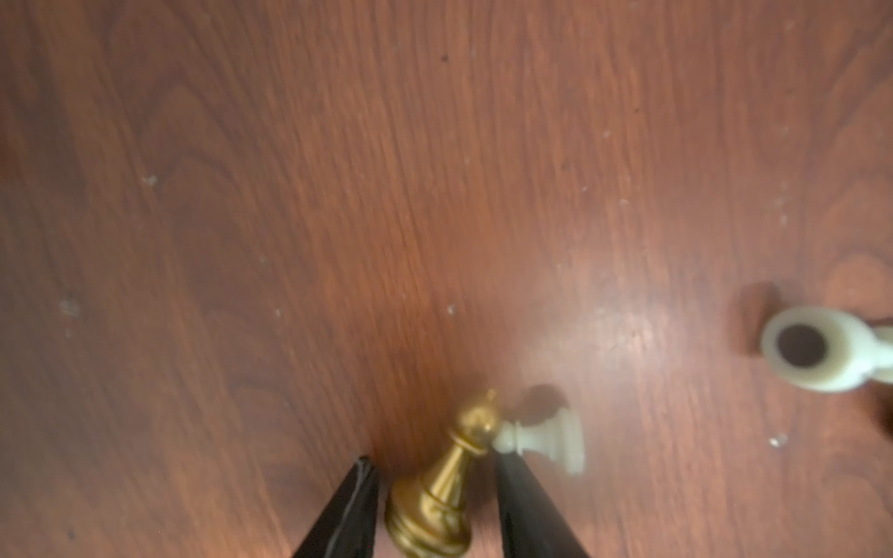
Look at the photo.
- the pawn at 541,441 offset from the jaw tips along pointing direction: 0.6 cm
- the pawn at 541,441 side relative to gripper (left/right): right
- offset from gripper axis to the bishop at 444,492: 0.1 cm to the right; 0.3 cm down
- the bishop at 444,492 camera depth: 9.0 cm
